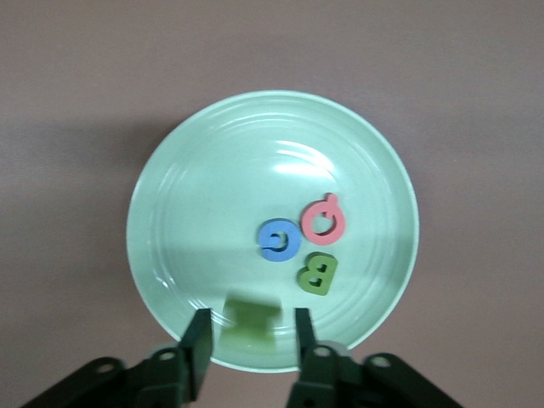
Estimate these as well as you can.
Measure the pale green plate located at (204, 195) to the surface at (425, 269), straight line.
roughly 18.0 cm
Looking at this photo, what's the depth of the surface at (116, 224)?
Depth: 23.3 cm.
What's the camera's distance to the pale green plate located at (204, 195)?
It's 22.7 cm away.
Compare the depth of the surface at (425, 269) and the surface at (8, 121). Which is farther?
The surface at (425, 269) is farther.
